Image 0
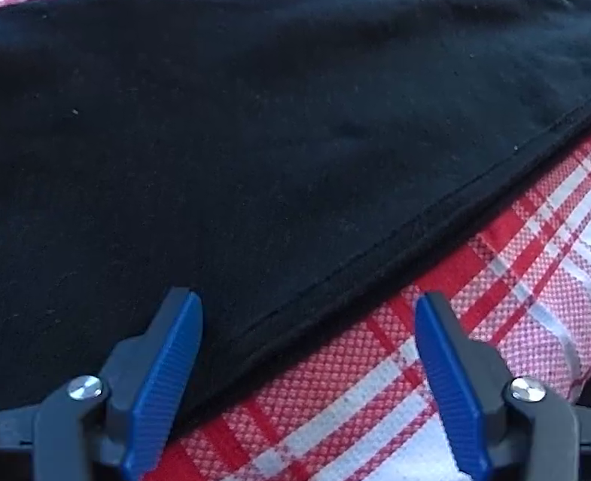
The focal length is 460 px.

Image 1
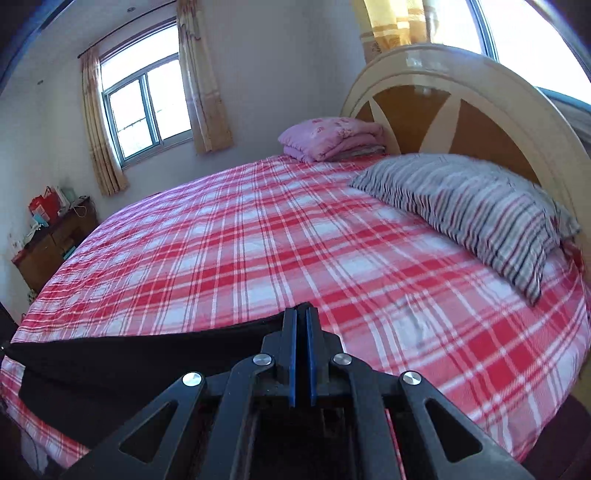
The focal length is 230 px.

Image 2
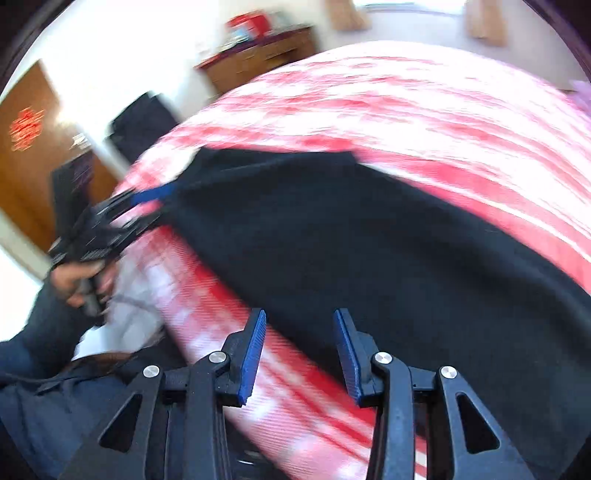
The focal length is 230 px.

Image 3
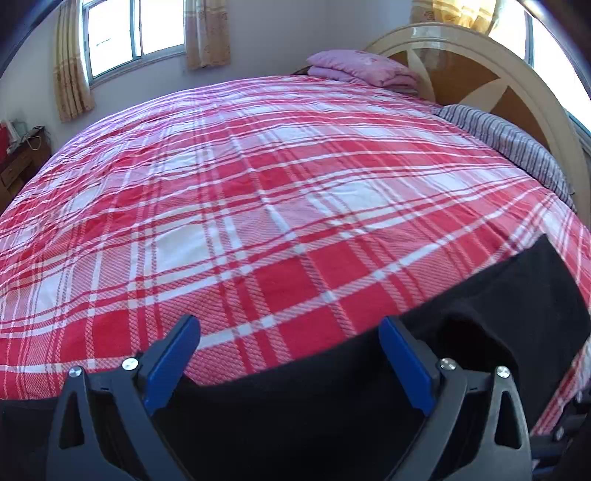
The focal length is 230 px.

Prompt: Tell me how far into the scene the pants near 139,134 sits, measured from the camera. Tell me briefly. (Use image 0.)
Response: Looks like 138 mm.

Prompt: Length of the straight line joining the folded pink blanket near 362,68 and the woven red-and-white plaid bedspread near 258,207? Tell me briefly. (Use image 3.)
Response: Straight line: 969 mm.

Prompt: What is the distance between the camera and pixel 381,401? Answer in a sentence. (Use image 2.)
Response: I'd say 58 mm.

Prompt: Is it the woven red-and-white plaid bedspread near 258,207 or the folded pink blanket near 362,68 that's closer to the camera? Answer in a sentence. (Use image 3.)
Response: The woven red-and-white plaid bedspread is closest.

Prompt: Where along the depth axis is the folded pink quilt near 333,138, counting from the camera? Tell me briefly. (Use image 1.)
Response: Roughly 912 mm from the viewpoint.

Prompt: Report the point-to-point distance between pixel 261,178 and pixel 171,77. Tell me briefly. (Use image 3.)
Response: About 1859 mm.

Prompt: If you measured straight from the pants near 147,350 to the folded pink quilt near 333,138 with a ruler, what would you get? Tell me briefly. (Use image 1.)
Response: 1007 mm or so.

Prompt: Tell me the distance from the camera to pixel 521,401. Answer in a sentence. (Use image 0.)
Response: I'd estimate 73 mm.

